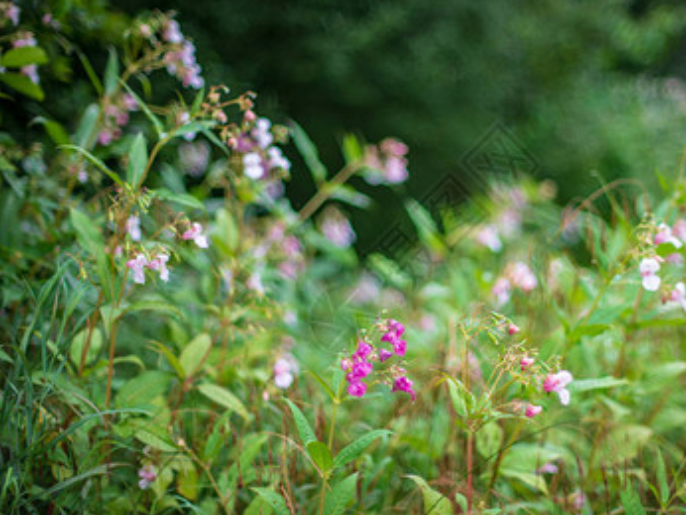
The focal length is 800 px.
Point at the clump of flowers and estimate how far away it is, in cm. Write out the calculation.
Location: (379, 357)
Endpoints: (353, 395), (403, 325)
Apparent span = sqrt((403 - 353)^2 + (395 - 325)^2) = 86 px
Actual span: about 10.5 cm
Distance = focal length * actual span / apparent span = 800 * 10.5 / 86 = 97.7 cm
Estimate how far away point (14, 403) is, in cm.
102.9
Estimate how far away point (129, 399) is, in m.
1.134
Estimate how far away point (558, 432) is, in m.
1.460
